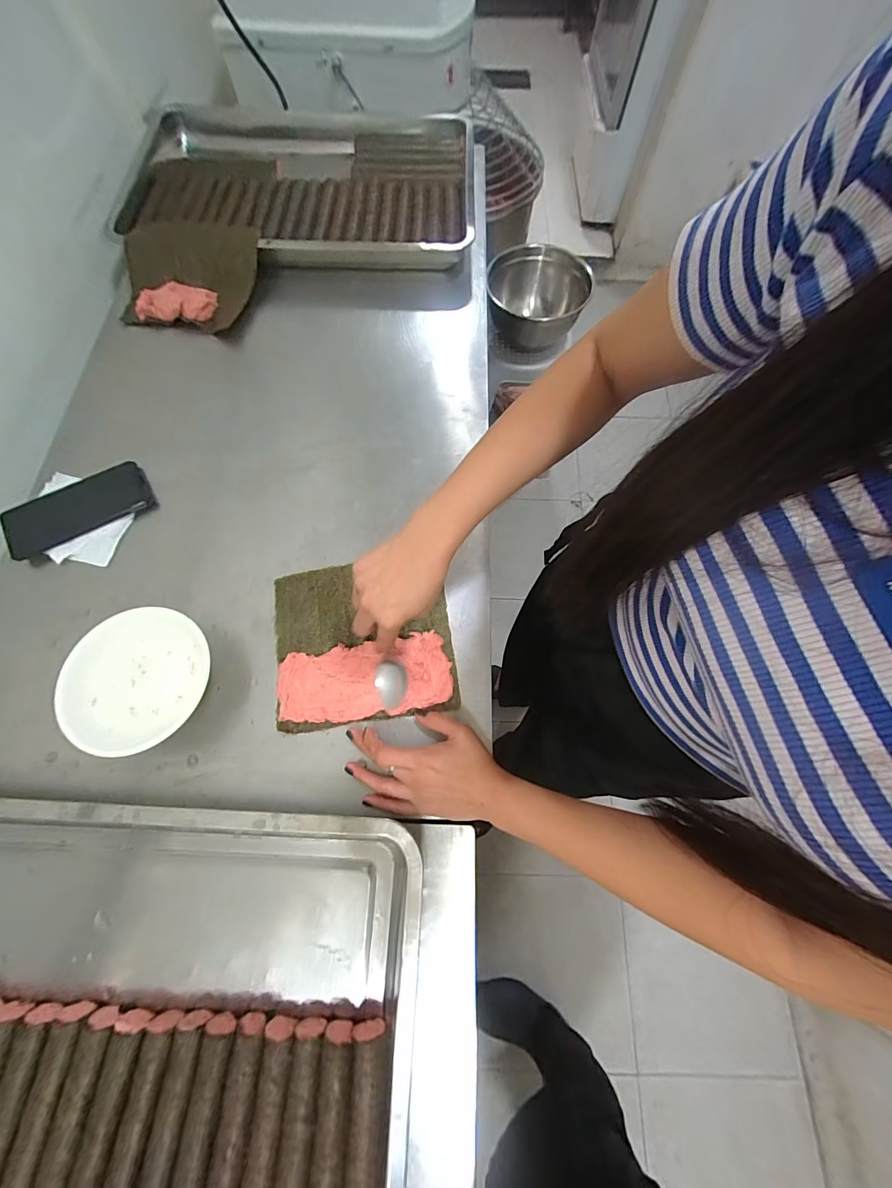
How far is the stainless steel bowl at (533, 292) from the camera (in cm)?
105.9
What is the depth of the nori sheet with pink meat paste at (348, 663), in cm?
44.7
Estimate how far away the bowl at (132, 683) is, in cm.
41.5
